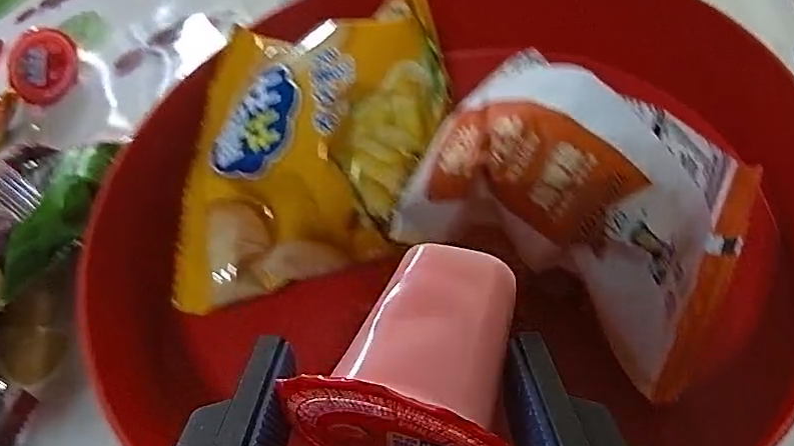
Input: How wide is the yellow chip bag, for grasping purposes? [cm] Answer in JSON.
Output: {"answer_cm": 8.8}
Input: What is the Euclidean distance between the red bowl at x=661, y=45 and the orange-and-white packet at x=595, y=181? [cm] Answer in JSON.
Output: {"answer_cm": 10.4}
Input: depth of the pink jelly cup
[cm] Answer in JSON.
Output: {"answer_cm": 9.1}
